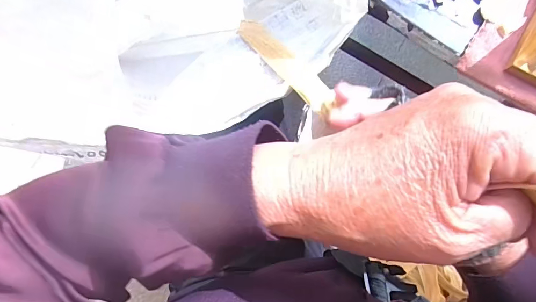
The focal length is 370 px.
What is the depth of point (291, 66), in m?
0.36
